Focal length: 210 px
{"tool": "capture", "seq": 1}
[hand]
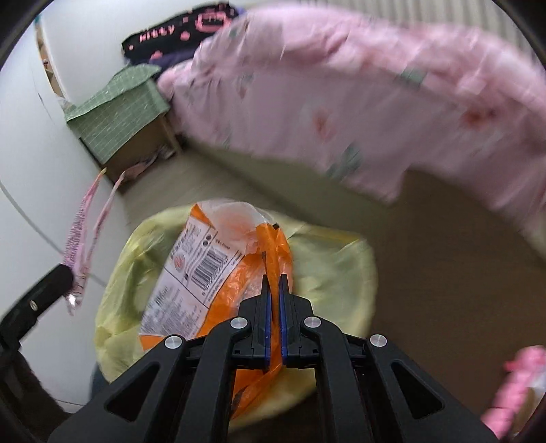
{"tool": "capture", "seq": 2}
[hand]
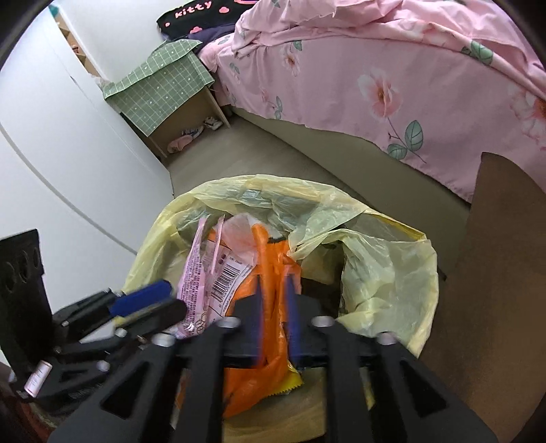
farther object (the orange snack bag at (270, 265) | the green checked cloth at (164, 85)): The green checked cloth
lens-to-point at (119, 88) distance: 80cm
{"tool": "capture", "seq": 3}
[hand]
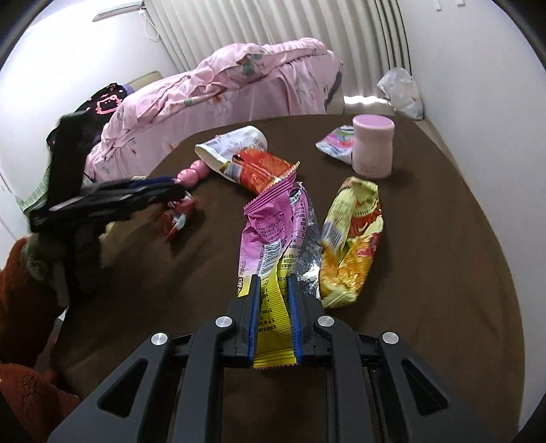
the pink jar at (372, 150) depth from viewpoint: 21cm
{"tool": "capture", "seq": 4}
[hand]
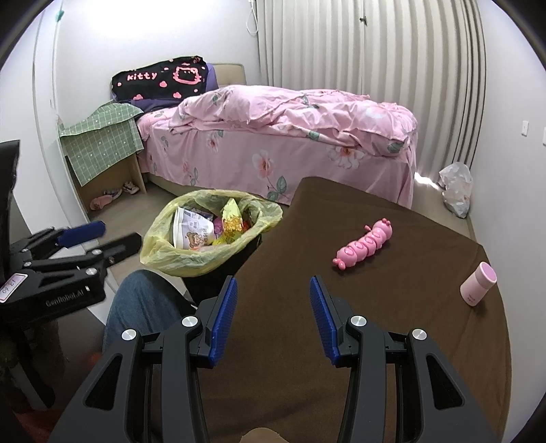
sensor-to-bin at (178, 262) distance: 32cm
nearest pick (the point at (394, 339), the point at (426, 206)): The point at (394, 339)
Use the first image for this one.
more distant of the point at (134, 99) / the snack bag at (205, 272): The point at (134, 99)
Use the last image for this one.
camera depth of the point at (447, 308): 23cm
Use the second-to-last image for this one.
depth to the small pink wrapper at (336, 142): 28cm
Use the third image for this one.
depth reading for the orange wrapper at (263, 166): 23cm
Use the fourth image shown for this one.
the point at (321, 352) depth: 20cm
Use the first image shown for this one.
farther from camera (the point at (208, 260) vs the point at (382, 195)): The point at (382, 195)
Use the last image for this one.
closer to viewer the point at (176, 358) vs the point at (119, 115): The point at (176, 358)
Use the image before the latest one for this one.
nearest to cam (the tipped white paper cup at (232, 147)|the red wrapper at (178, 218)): The red wrapper
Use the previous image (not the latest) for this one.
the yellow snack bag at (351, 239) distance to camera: 14cm
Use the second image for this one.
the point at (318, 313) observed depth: 9cm
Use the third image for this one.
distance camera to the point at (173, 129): 64cm
